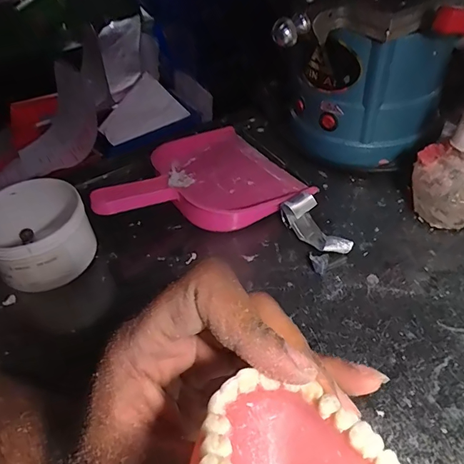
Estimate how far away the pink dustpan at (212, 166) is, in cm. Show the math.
Endpoints: (91, 206), (317, 189)
Physical size ≈ 24.1 cm
Apparent size = √((317 - 91)² + (206 - 189)²) = 227 px
Focal length ≈ 420 px
Distance = focal length × physical size / apparent size = 420 × 24.1 / 227 = 44.6 cm
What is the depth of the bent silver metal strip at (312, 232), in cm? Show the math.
Endpoints: (294, 195), (345, 254)
Physical size ≈ 7.4 cm
Apparent size = √((345 - 294)² + (254 - 195)²) = 78 px
Distance = focal length × physical size / apparent size = 420 × 7.4 / 78 = 39.8 cm
